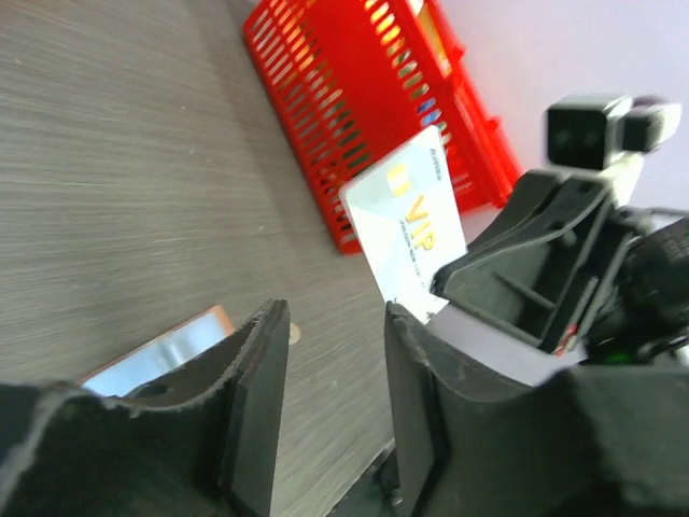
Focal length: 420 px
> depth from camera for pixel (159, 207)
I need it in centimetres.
37.3 cm
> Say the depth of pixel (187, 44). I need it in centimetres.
50.8 cm
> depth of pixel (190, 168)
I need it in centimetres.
42.4 cm
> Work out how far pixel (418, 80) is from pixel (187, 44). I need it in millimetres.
281 mm
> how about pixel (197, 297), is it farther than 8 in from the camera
yep
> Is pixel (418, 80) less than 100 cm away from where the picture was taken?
yep
